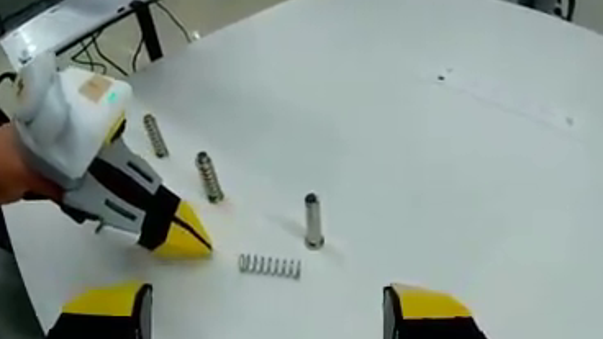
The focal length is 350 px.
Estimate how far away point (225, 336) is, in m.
0.23
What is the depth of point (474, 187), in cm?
30.3
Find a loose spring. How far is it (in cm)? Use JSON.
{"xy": [271, 266], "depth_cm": 27.8}
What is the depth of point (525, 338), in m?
0.17
